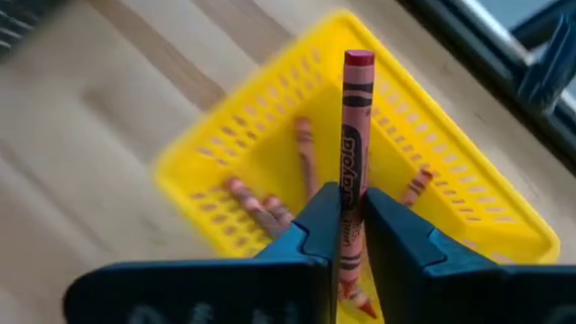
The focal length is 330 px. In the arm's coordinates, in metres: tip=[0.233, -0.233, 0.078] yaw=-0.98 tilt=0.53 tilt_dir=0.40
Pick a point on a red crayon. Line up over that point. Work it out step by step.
Red crayon: pixel (352, 126)
Spot straight below the gripper: (330, 197)
Gap right in the picture ≈ -0.007 m (as if seen from straight overhead; perspective puts the point's pixel right of the landing spot)
Gap up in the picture ≈ 0.019 m
Picture right, in the arm's axes = (cos(yaw), sin(yaw)) = (cos(-0.98), sin(-0.98)) = (0.557, -0.830)
Picture up, in the arm's axes = (-sin(yaw), cos(yaw)) = (0.830, 0.557)
Move = gap right * picture right + gap up * picture up = -0.007 * (0.557, -0.830) + 0.019 * (0.830, 0.557) = (0.012, 0.016) m
Goal = tip + move = (0.233, -0.233) + (0.012, 0.016) = (0.245, -0.217) m
Distance to move = sqrt(0.012^2 + 0.016^2) = 0.02000 m
Lined up to begin with (within 0.02 m)? 0.02000 >= 0.02, so no
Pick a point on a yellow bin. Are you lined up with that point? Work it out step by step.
Yellow bin: pixel (434, 179)
Spot straight below the gripper: (330, 197)
Gap right in the picture ≈ 0.060 m
Gap up in the picture ≈ 0.010 m
Picture right, in the arm's axes = (cos(yaw), sin(yaw)) = (cos(-0.98), sin(-0.98)) = (0.557, -0.830)
Picture up, in the arm's axes = (-sin(yaw), cos(yaw)) = (0.830, 0.557)
Move = gap right * picture right + gap up * picture up = 0.060 * (0.557, -0.830) + 0.010 * (0.830, 0.557) = (0.042, -0.044) m
Goal = tip + move = (0.233, -0.233) + (0.042, -0.044) = (0.275, -0.277) m
Distance to move = sqrt(0.042^2 + (-0.044)^2) = 0.061 m
Lined up (within 0.02 m)? 0.061 >= 0.02, so no
